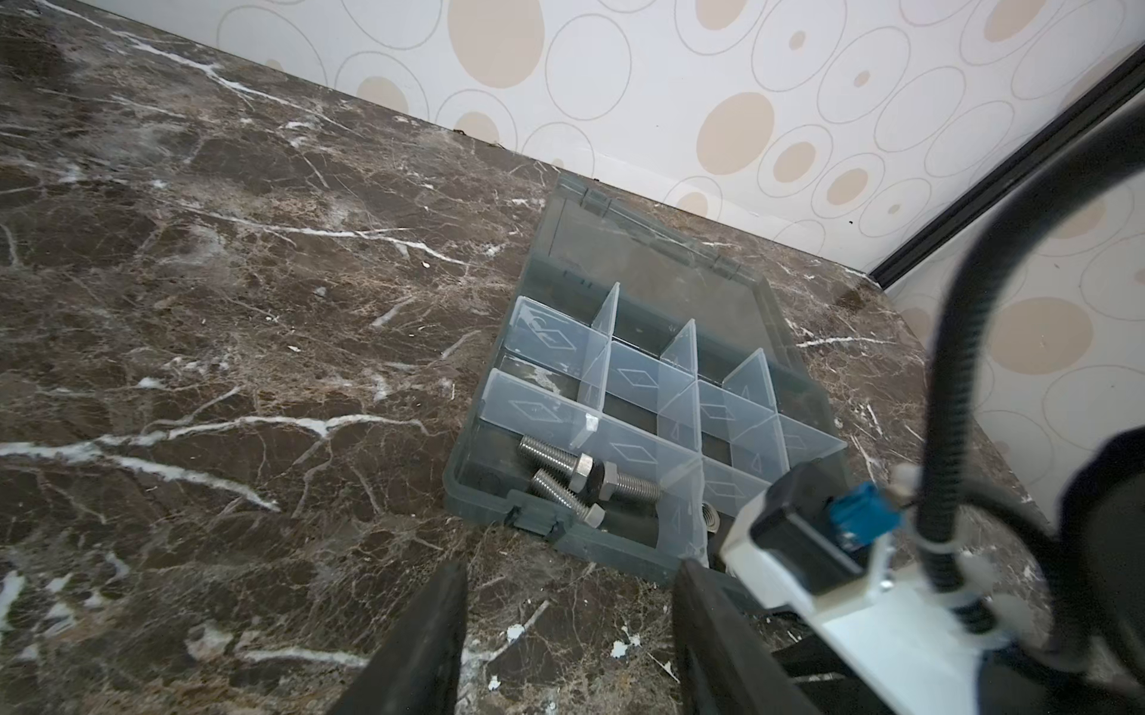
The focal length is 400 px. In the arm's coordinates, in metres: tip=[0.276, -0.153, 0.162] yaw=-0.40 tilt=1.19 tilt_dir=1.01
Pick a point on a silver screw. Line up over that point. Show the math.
Silver screw: pixel (546, 485)
Going straight down, the gripper lands at: (448, 657)
Error right in the picture ~ 0.043 m
Error up in the picture ~ 0.084 m
Picture right, in the arm's axes = (cos(yaw), sin(yaw)) = (cos(-0.40), sin(-0.40)) = (0.921, -0.389)
Picture up, in the arm's axes = (-sin(yaw), cos(yaw)) = (0.389, 0.921)
Move = error right * picture right + error up * picture up = 0.043 * (0.921, -0.389) + 0.084 * (0.389, 0.921) = (0.072, 0.061) m
Goal = tip + move = (0.276, -0.153) + (0.072, 0.061) = (0.348, -0.092) m
Length of the move = sqrt(0.072**2 + 0.061**2) = 0.094 m
Lined up already (within 0.02 m)? 0.094 >= 0.02, so no
